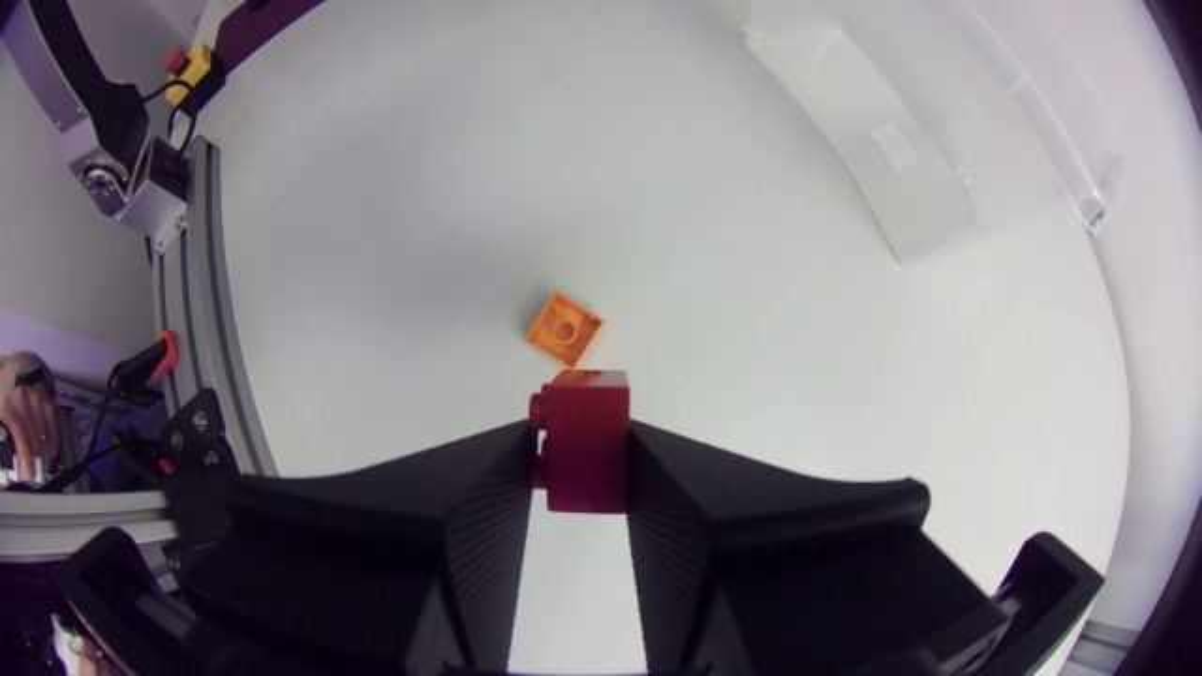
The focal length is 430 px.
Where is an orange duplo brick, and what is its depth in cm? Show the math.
Pixel: (566, 327)
Endpoints: (540, 315), (588, 345)
Size in the image = √((588 − 540)² + (345 − 315)²) = 57 px
True size ≈ 3.0 cm
Depth = focal length × true size ÷ size in the image = 430 × 3.0 ÷ 57 = 22.6 cm
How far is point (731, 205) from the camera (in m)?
0.258
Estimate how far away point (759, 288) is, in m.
0.245
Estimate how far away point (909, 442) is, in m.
0.217
